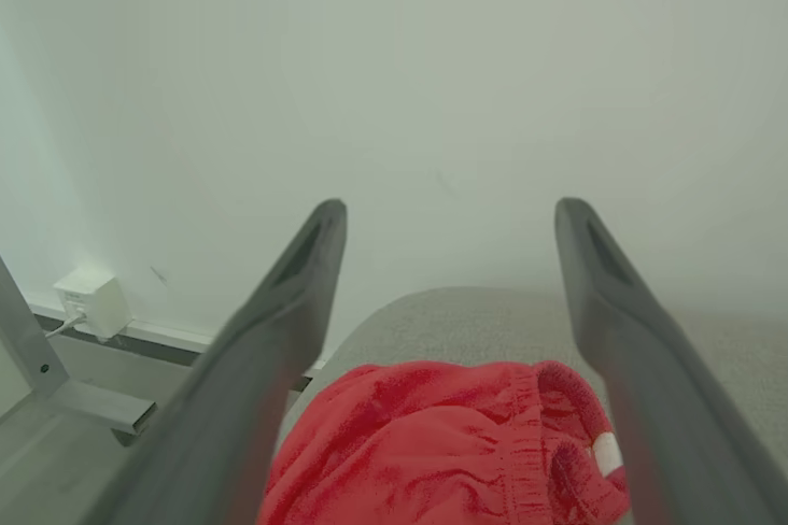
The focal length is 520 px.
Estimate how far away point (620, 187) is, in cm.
48.1
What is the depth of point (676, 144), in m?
0.450
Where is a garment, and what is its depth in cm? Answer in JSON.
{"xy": [439, 471], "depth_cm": 22.5}
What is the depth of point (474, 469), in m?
0.224
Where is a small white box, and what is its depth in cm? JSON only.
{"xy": [90, 291], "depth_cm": 81.5}
